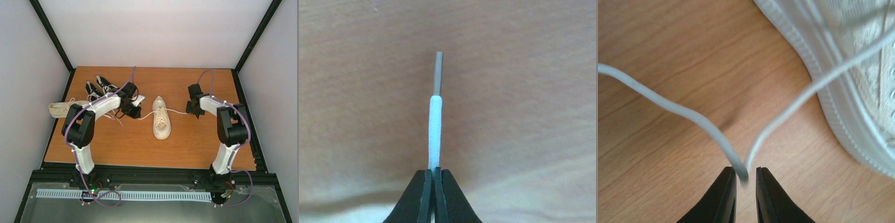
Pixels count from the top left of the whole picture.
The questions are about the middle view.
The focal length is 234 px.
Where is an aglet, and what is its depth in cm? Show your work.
Location: (439, 72)
Edges: (436, 95), (439, 51)
Size in the image = √((439 − 436)² + (95 − 51)²) = 44 px
Real size ≈ 1.9 cm
Depth = focal length × real size ÷ size in the image = 234 × 1.9 ÷ 44 = 10.1 cm
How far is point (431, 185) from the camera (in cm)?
8.4
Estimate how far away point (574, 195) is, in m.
0.11
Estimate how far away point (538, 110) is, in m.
0.10
